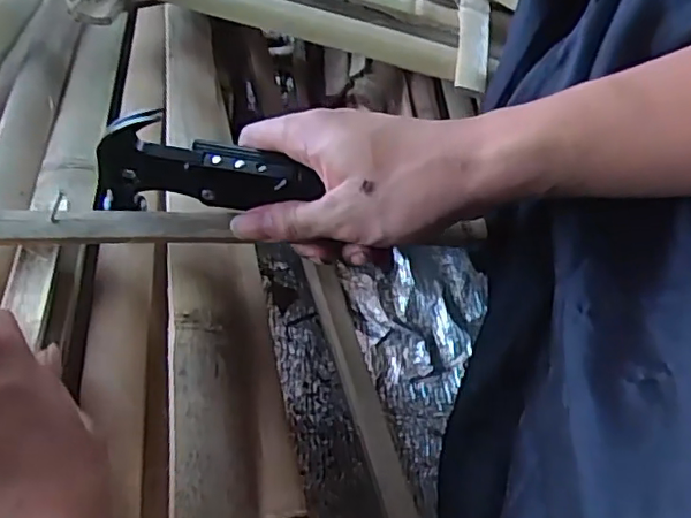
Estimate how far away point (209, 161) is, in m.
0.326
